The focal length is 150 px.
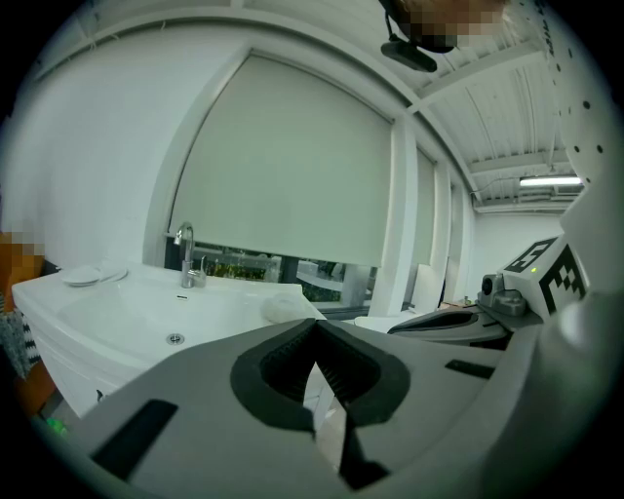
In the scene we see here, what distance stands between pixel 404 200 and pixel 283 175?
1.011 m

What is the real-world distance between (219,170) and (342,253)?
0.947 m

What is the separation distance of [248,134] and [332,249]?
3.048 feet

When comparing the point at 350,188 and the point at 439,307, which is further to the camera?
the point at 439,307

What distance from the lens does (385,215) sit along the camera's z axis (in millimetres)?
1220

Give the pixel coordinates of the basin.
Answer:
[147,313]

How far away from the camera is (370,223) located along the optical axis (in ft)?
3.766

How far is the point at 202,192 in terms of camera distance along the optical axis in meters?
0.655

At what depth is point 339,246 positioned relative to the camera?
103.7 cm

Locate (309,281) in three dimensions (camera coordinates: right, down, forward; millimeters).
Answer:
(-47, 377, 1652)

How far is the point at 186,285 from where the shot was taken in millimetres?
471

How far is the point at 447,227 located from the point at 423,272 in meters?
0.686

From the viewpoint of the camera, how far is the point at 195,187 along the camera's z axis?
636mm

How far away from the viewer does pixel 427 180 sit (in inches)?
61.74

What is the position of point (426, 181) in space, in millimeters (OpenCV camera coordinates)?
(1480, -875, 1557)

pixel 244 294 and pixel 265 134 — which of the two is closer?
pixel 244 294

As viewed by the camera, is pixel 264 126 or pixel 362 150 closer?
pixel 264 126

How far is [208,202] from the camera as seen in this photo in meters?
0.675
